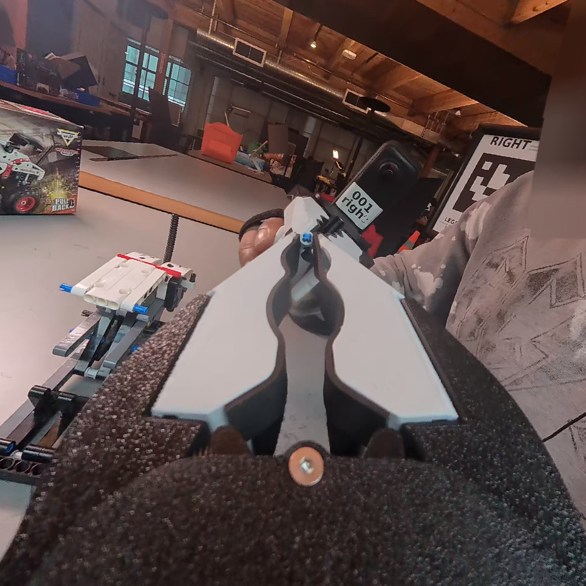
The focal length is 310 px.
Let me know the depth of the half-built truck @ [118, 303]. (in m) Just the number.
0.216
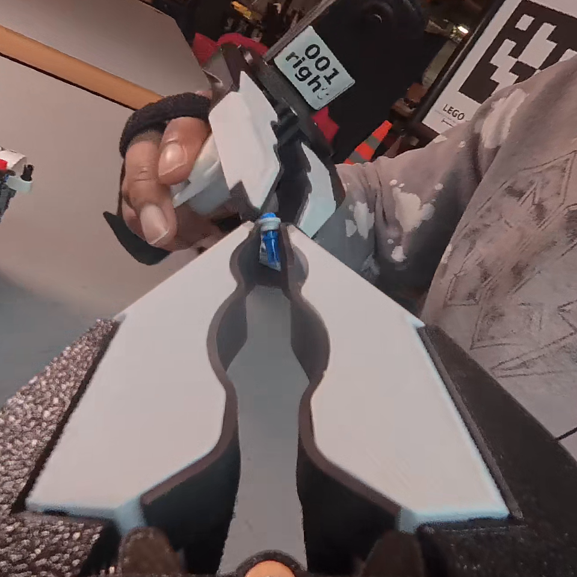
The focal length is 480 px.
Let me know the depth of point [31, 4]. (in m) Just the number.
0.753
